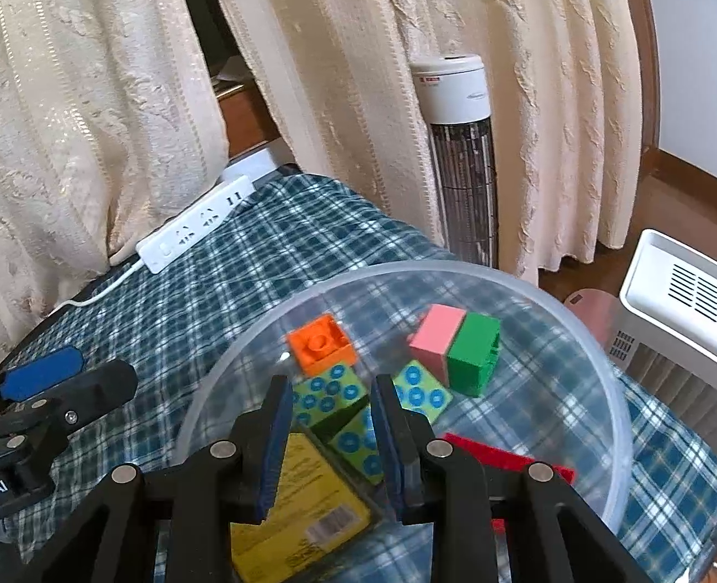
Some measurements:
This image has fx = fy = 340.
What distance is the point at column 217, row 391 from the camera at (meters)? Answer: 0.187 m
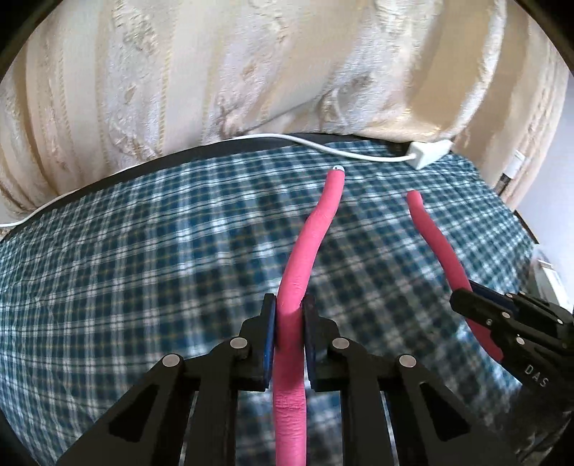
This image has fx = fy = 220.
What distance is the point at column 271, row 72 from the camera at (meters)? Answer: 0.235 m
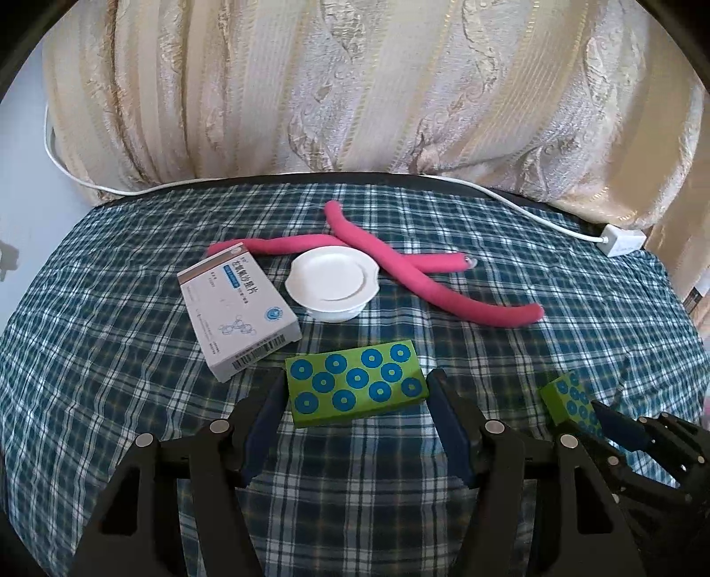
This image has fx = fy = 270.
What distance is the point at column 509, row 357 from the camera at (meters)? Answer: 0.170 m
